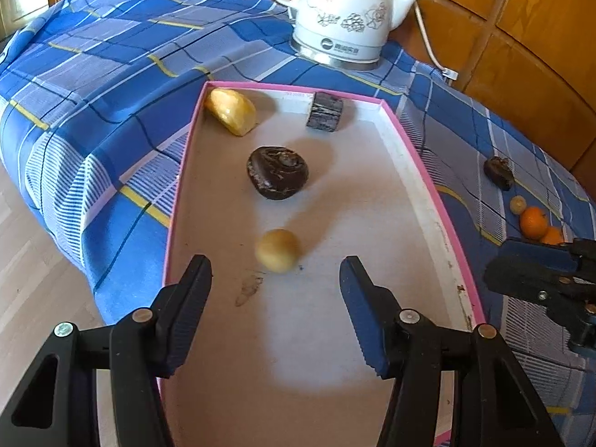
- If a cursor moved straight across the picture from left to right, would it pass the dark-skinned cut cylinder at 326,112 before the yellow wedge?
- no
- A bar sliding in from the left side of the image would reach which one last, the yellow wedge or the dark-skinned cut cylinder at 326,112?
- the dark-skinned cut cylinder
